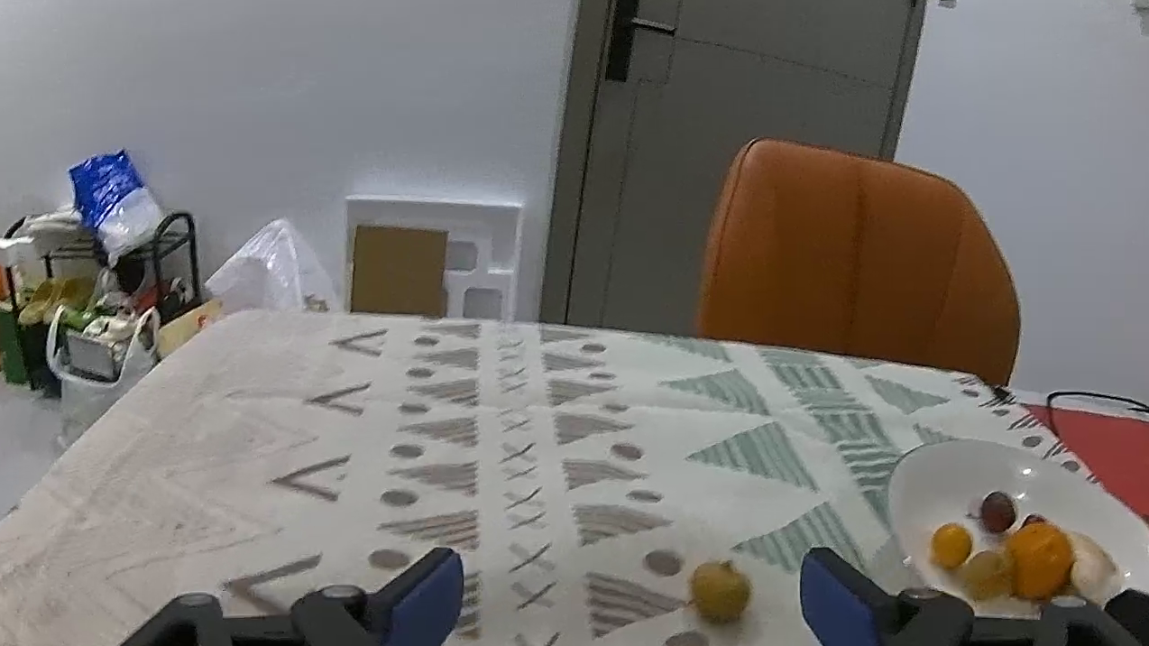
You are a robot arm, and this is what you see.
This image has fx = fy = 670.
**Question:** What width must the gripper clear to close on the small yellow fruit near (719, 588)?
**Answer:** Around 2.5 cm.

**Question:** how far away is the white plate near (939, 483) from the small yellow fruit near (719, 588)
**Answer:** Around 16.5 cm.

**Question:** Which is the more distant of the small yellow fruit near (719, 588) and the white plate near (939, 483)?
**Answer:** The white plate.

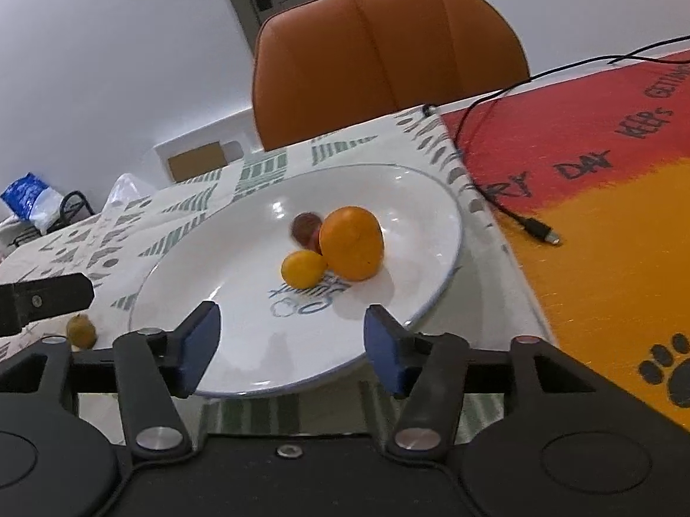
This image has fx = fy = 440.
**Question:** What width must the gripper clear to close on the small round yellow-orange citrus fruit near (351, 233)?
**Answer:** Around 3.6 cm.

**Question:** how far away is the small yellow-green round fruit near (301, 270) from the small round yellow-orange citrus fruit near (351, 233)
**Answer:** Around 3.9 cm.

